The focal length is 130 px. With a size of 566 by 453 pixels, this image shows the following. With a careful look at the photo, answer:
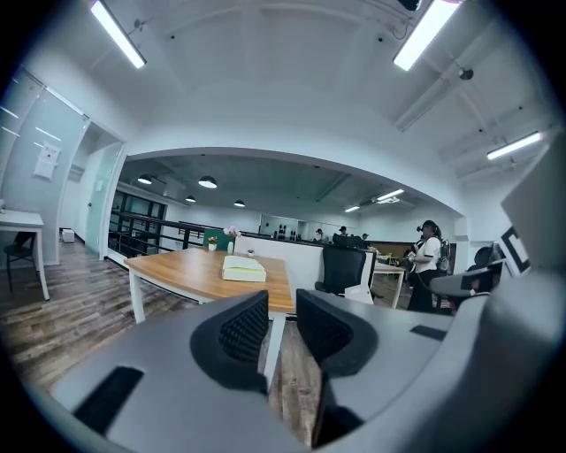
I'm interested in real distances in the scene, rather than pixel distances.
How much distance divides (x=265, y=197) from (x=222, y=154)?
3.61 meters

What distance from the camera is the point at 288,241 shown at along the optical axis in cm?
152.6

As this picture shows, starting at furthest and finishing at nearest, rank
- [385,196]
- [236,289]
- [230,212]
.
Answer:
[230,212]
[385,196]
[236,289]

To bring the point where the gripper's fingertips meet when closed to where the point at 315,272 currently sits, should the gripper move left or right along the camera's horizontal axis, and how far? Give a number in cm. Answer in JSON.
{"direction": "right", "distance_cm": 38.4}

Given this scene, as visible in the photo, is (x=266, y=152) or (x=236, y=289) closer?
(x=236, y=289)

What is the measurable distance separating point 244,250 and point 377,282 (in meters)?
4.36

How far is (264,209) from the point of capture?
5.38 m

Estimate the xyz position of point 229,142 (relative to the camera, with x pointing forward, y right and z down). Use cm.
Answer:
(164.1, -74.9, -120.1)

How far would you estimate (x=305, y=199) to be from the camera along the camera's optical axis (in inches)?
213.85

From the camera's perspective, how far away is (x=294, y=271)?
1.50 meters

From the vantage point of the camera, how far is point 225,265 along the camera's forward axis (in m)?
0.71

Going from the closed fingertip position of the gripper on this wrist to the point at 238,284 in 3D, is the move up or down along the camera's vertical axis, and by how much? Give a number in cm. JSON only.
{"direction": "down", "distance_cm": 25.1}

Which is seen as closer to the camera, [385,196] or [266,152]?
[266,152]

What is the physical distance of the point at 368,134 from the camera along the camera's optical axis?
5.558ft

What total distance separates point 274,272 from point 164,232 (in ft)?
25.47

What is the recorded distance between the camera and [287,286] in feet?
2.42

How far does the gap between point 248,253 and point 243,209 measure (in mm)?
4246

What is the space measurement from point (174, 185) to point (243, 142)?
16.444ft

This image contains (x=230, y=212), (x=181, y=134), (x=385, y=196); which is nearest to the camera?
(x=181, y=134)

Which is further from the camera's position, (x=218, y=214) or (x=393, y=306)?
(x=218, y=214)

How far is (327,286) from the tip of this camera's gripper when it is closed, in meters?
1.47

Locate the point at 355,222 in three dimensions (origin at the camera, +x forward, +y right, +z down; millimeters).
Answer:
(5499, 3241, -167)

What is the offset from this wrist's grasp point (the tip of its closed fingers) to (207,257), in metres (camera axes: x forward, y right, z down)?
(0.934, -0.650, 0.211)

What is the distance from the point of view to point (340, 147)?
1.67m

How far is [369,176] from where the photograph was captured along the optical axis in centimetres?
178.3

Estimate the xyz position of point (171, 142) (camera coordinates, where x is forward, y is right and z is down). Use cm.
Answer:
(163.1, -186.6, -140.5)

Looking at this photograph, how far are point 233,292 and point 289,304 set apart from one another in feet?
0.85
